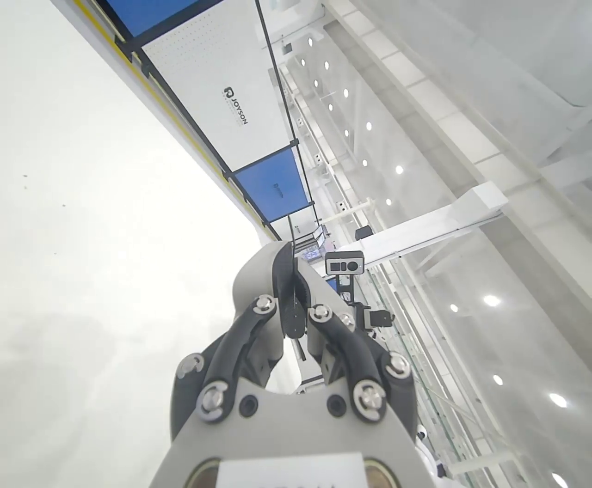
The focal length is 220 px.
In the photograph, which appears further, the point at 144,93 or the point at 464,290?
the point at 464,290

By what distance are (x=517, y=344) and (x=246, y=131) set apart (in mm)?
5113

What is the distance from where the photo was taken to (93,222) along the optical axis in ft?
0.682

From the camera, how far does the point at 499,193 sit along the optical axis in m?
3.076

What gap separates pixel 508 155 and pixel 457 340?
3.651 meters

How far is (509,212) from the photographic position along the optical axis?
10.003 feet

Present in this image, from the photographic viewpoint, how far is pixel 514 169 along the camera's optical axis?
307.3cm

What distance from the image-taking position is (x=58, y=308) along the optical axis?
0.154 m

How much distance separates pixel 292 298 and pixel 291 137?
2.716m

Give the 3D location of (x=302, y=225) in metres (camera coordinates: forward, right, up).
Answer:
(3.909, 0.175, 0.602)

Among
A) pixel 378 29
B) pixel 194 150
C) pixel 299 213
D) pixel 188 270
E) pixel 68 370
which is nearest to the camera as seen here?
pixel 68 370

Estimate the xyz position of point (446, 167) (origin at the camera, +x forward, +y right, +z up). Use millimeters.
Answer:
(3908, 2877, 1717)

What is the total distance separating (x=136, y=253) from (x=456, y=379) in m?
6.220

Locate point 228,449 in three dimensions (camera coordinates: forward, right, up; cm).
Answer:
(5.0, -1.6, -4.6)

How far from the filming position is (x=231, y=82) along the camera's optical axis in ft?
6.017

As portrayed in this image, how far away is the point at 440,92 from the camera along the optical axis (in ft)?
11.978

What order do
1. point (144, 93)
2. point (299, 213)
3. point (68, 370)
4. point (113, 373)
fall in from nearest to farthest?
point (68, 370), point (113, 373), point (144, 93), point (299, 213)

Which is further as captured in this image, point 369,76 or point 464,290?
point 369,76

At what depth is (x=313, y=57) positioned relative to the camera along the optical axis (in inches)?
220.00

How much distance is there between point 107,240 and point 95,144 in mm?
126

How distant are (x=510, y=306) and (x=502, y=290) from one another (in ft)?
0.897

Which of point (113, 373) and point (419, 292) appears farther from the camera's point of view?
point (419, 292)

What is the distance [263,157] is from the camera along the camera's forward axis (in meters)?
2.583
